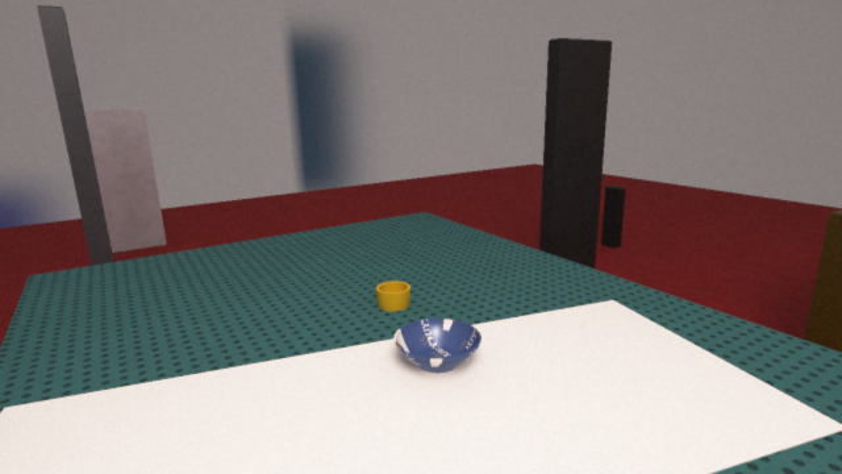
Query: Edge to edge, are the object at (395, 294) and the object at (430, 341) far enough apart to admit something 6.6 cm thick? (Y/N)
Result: Y
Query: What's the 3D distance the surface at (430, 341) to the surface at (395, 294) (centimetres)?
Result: about 11.3 cm
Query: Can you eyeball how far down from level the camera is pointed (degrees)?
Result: about 16°
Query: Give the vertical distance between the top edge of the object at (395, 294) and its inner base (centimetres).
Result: about 2.3 cm
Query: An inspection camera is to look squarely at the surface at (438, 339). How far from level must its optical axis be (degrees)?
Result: about 44°
